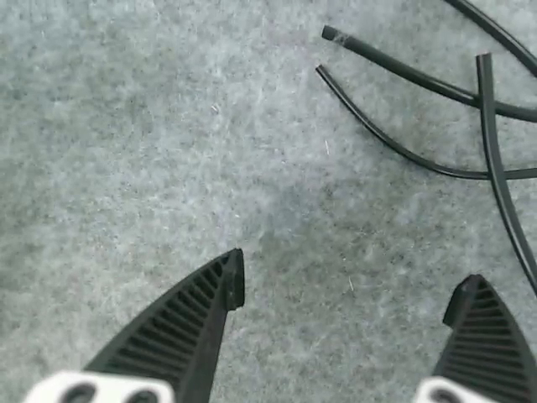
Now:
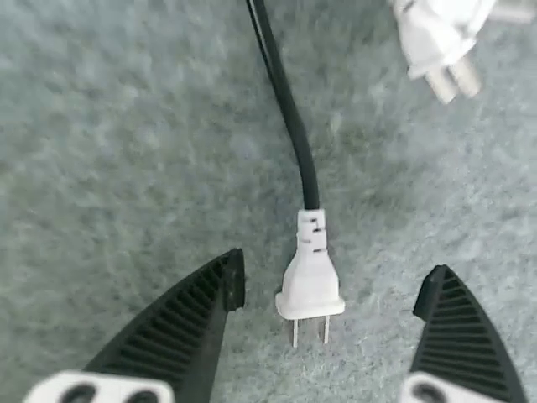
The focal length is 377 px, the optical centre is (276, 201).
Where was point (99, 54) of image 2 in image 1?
[367, 236]
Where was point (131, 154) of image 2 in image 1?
[394, 315]
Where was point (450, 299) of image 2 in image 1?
on the gripper
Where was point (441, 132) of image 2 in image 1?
out of view
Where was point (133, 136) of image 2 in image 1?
[395, 299]
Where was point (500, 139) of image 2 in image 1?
out of view
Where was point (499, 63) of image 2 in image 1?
out of view
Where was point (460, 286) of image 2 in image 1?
on the gripper
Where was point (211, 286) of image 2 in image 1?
on the gripper
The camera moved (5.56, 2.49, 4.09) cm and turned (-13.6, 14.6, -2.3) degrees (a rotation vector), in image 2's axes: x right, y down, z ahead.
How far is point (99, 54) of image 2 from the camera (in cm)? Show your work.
Match in image 1: (367, 236)
Lens distortion: small
Without the rotation = (367, 236) rotated by (13.6, -14.6, 2.3) degrees = (269, 147)
Parallax in x = 269 − 99 = 170 px
Pixels from centre = 269 − 276 = -7 px
Depth = (focal length × move right − pixels from centre × move ahead) ÷ parallax = (377 × 5.56 − (-7) × 4.09) ÷ 170 = (2096.12 − (-28.63)) ÷ 170 = 2124.75 ÷ 170 = 12.5 cm
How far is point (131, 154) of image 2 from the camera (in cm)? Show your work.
Match in image 1: (394, 315)
Lens distortion: small
Without the rotation = (394, 315) rotated by (13.6, -14.6, 2.3) degrees = (289, 221)
Parallax in x = 289 − 131 = 158 px
Pixels from centre = 289 − 276 = 13 px
Depth = (focal length × move right − pixels from centre × move ahead) ÷ parallax = (377 × 5.56 − 13 × 4.09) ÷ 158 = (2096.12 − 53.17) ÷ 158 = 2042.95 ÷ 158 = 12.9 cm
